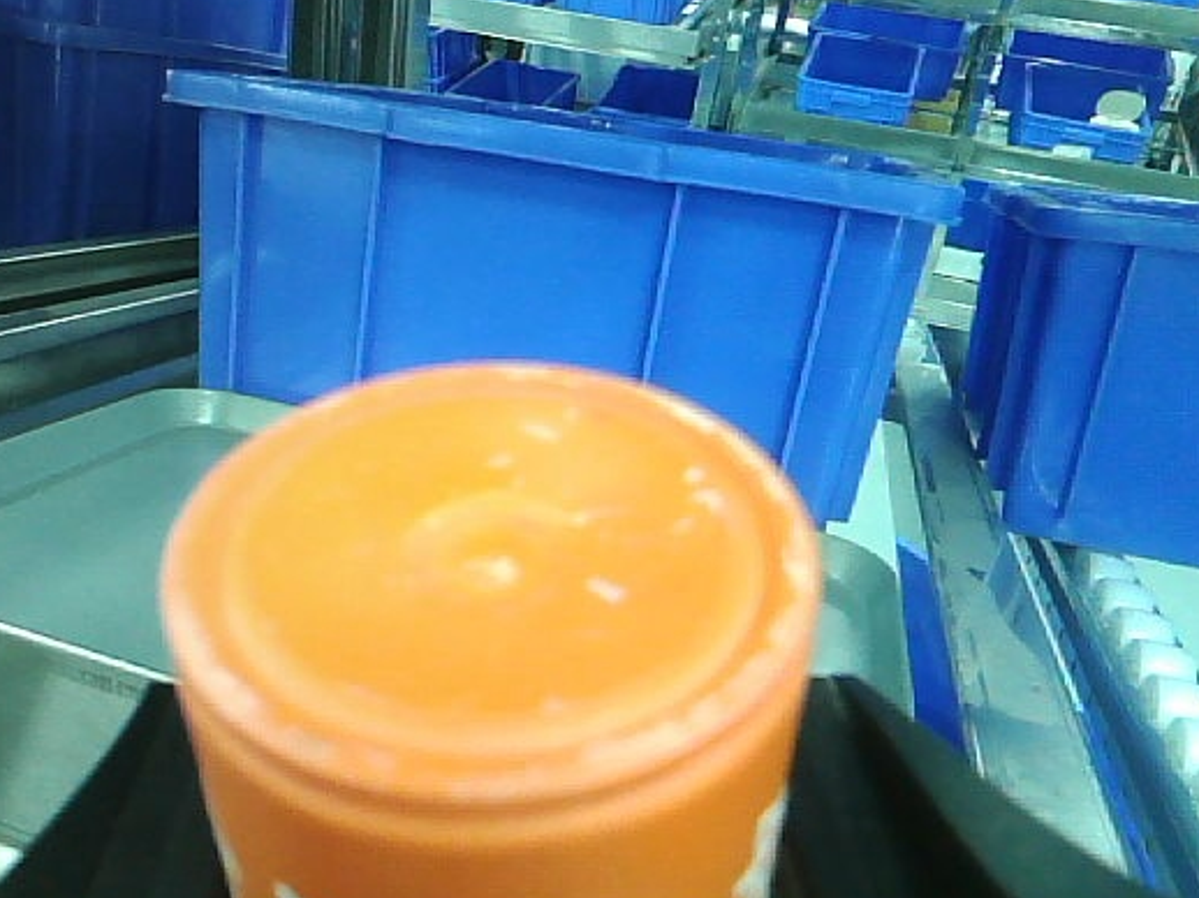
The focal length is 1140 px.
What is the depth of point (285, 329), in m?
0.56
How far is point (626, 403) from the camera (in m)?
0.10
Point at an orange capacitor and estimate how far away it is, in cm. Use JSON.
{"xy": [494, 623], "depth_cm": 7.7}
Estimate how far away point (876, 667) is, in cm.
43.2
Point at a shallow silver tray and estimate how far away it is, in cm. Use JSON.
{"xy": [5, 508], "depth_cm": 43.8}
